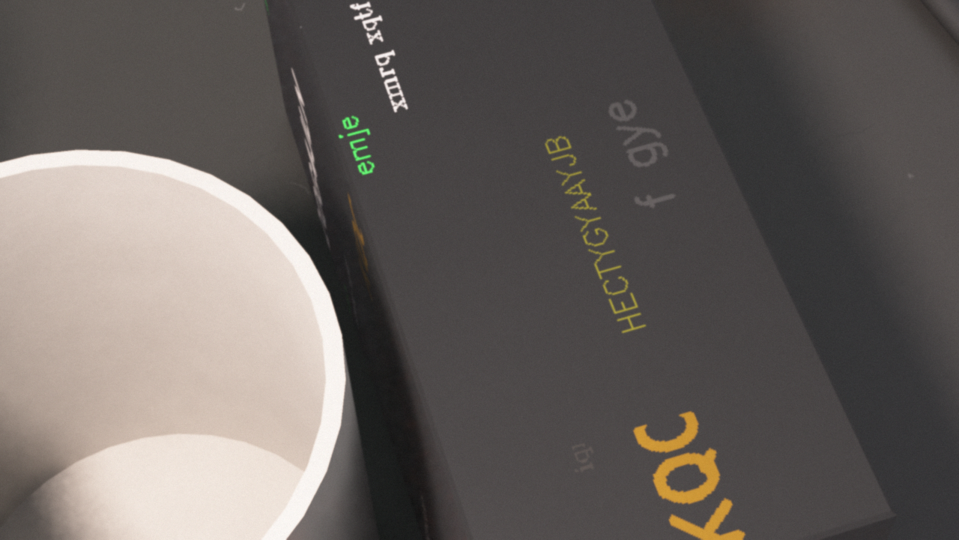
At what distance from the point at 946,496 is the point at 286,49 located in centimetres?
16.8

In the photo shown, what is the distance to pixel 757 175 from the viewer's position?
429 millimetres

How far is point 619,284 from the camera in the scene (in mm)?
303

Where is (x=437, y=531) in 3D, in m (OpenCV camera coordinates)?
(-0.008, 0.048, 0.337)

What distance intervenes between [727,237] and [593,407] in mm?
40

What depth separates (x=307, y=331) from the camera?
1.026ft

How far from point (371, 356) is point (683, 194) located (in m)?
0.09

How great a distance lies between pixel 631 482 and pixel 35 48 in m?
0.23

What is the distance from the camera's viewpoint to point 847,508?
0.28 metres

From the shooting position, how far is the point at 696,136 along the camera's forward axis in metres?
0.32

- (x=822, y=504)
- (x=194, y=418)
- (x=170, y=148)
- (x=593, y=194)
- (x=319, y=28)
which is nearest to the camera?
(x=822, y=504)

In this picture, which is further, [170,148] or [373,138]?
[170,148]

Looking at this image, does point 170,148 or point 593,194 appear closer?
point 593,194

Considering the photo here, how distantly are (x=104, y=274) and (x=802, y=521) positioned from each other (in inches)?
5.37

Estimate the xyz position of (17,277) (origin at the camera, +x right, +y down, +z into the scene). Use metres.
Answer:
(-0.084, 0.001, 0.329)

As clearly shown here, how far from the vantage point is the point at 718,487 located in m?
0.28

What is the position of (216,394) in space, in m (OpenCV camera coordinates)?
(-0.054, 0.026, 0.374)

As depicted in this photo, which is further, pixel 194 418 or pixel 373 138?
pixel 194 418

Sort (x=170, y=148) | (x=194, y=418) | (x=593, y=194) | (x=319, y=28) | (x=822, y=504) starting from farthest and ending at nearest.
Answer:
1. (x=170, y=148)
2. (x=194, y=418)
3. (x=319, y=28)
4. (x=593, y=194)
5. (x=822, y=504)

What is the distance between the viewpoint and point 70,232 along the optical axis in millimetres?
323

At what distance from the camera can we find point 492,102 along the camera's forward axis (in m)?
0.32

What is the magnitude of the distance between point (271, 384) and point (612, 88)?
9.1 cm

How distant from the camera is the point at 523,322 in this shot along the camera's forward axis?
0.30 m
